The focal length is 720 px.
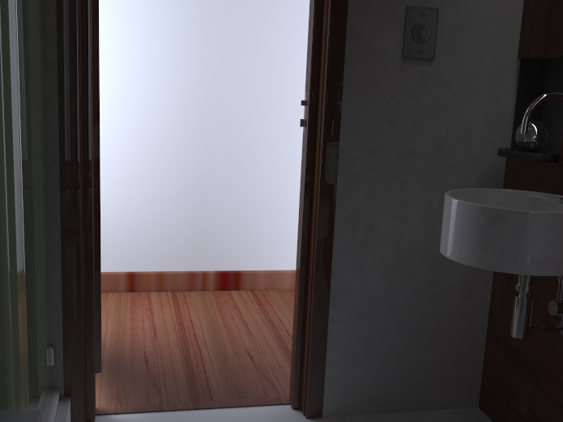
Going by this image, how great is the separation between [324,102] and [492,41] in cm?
61

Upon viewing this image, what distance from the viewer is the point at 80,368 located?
7.56ft

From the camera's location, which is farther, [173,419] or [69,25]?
[173,419]

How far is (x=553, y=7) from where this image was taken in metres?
2.21

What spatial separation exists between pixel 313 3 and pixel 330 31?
133mm

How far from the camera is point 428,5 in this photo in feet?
7.62

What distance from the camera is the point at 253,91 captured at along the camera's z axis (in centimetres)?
384

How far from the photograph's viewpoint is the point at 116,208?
3.81 meters

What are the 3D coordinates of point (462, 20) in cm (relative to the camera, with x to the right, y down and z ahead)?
(59, -62, 235)

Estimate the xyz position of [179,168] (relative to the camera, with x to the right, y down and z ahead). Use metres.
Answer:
(-0.54, -0.23, 3.84)

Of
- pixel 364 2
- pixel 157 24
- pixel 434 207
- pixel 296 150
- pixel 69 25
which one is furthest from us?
pixel 296 150

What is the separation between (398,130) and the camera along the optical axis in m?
2.38

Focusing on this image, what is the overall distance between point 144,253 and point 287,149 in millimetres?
952

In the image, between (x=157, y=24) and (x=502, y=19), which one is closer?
(x=502, y=19)

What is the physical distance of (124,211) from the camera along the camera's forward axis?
382 centimetres

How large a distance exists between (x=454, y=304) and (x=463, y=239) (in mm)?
698

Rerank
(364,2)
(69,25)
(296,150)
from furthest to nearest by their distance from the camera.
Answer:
1. (296,150)
2. (364,2)
3. (69,25)

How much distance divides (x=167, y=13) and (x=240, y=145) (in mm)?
762

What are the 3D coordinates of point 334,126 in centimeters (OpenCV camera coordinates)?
(17, -27, 233)

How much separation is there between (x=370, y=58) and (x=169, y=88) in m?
1.68

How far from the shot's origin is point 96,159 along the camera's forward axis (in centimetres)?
237

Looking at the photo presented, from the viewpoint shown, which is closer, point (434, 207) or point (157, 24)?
point (434, 207)

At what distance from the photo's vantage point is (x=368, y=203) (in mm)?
2402
